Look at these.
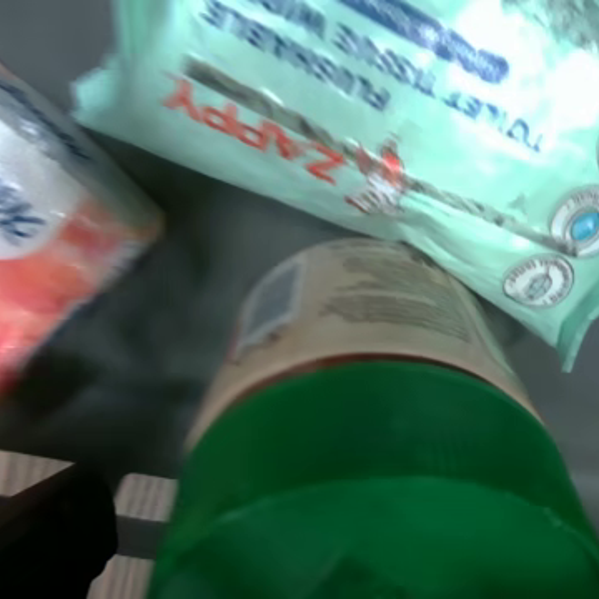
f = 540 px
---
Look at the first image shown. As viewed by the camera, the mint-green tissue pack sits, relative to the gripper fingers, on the right.
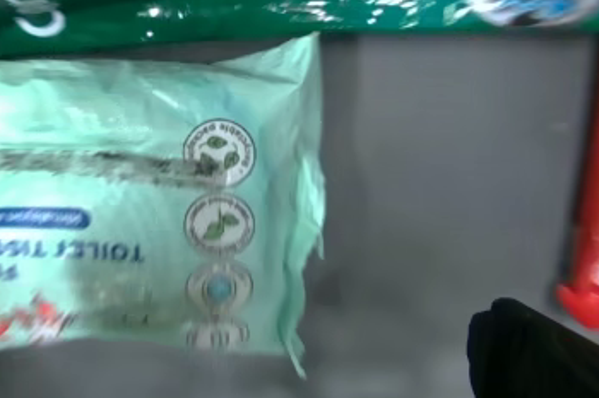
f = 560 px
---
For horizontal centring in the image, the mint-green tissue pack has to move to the right.
